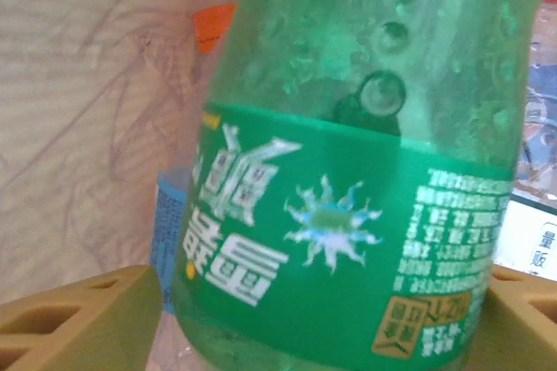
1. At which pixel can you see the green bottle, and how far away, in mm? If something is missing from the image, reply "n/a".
(356, 201), 54 millimetres
